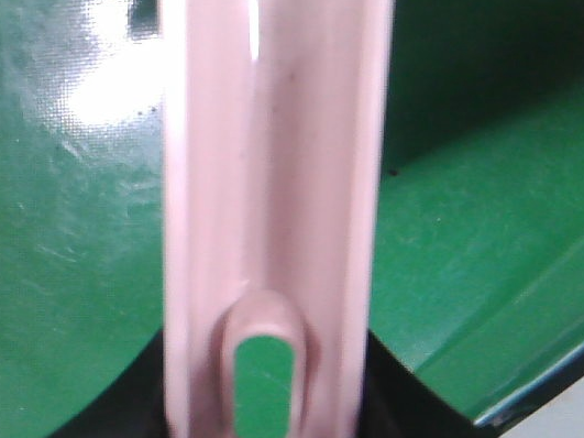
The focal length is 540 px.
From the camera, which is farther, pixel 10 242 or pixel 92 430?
pixel 10 242

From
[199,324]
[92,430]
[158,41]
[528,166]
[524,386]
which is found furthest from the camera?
[524,386]

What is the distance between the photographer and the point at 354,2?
0.11 m

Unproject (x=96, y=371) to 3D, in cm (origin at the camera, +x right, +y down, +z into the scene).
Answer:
(-8.1, 6.3, 22.1)

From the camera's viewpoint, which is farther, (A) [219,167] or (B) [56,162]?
(B) [56,162]

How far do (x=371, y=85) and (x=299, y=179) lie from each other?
24 millimetres

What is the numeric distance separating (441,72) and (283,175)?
69 millimetres

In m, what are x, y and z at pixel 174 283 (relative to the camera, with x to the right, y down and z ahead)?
(-0.021, 0.011, 0.094)

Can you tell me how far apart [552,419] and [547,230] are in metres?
0.08

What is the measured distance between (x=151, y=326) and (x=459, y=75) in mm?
140

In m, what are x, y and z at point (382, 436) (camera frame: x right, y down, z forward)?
(0.012, 0.029, 0.074)

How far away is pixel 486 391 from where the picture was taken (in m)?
0.23

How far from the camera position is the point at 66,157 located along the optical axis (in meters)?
0.17

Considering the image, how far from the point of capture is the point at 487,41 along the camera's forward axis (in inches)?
6.00

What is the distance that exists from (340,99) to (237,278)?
0.04 meters

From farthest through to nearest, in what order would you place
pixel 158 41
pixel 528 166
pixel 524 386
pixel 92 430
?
pixel 524 386 → pixel 528 166 → pixel 158 41 → pixel 92 430

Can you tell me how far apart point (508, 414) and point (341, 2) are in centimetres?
19.0

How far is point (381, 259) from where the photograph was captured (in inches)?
7.48

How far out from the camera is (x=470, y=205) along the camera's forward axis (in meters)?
0.18

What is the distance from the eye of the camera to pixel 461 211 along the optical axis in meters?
0.18

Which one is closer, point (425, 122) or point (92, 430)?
point (92, 430)

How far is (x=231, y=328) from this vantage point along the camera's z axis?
0.328ft

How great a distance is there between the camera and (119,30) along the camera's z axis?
0.15 metres
